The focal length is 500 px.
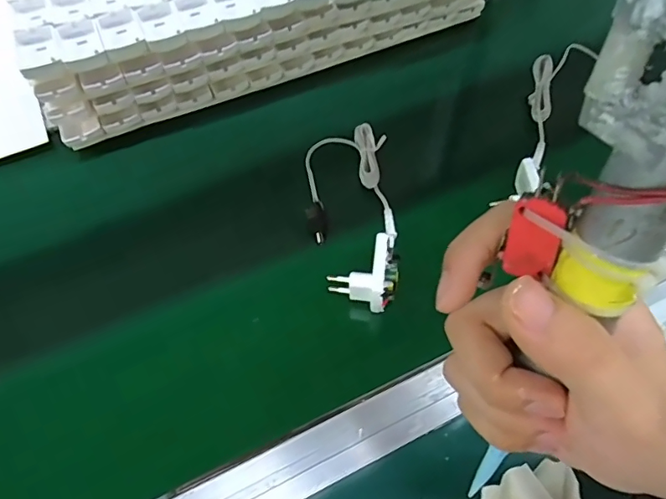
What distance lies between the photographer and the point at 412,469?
13.61 inches

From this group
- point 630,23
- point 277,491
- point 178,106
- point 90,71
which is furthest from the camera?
point 178,106

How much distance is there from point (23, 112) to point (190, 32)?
0.207 meters

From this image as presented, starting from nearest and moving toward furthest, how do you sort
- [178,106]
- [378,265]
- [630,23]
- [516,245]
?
[630,23]
[516,245]
[378,265]
[178,106]

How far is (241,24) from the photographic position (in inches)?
20.35

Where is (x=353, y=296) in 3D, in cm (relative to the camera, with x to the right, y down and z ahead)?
(1.7, 3.9, 40.9)

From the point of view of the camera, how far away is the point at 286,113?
24.73 inches

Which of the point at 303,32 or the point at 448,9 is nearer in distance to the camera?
the point at 303,32

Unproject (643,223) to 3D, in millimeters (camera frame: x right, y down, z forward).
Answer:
(84, -7, 134)

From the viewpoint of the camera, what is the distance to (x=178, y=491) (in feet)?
1.122

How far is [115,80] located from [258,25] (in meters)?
0.156

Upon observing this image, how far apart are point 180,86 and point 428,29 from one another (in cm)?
31.8

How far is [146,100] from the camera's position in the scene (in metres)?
0.517

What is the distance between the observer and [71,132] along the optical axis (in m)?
0.510

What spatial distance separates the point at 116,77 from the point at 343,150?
0.779 ft

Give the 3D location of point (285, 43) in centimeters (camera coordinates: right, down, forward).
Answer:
(-5.3, -22.7, 54.8)

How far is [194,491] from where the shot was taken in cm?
33.9

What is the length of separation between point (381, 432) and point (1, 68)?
1.941ft

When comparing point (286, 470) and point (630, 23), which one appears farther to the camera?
point (286, 470)

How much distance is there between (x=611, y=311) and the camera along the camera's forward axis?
0.154 metres

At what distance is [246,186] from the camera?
0.545 m

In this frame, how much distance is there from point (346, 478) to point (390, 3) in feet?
1.626

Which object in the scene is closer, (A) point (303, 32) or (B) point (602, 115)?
(B) point (602, 115)
